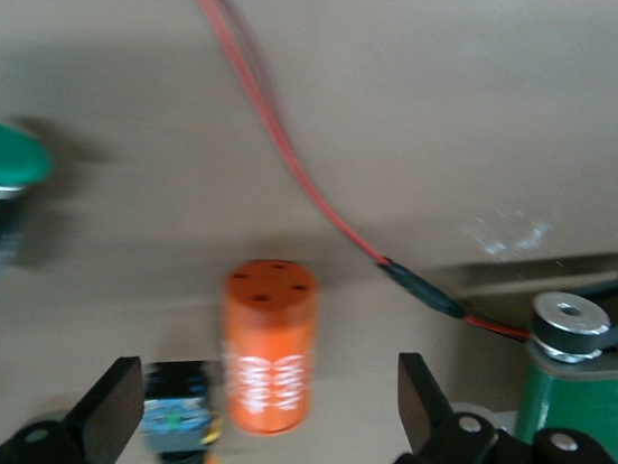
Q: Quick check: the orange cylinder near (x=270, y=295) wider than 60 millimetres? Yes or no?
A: no
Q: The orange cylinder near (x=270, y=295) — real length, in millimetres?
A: 90 millimetres, roughly.
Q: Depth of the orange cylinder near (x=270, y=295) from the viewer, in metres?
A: I'd estimate 0.208 metres.
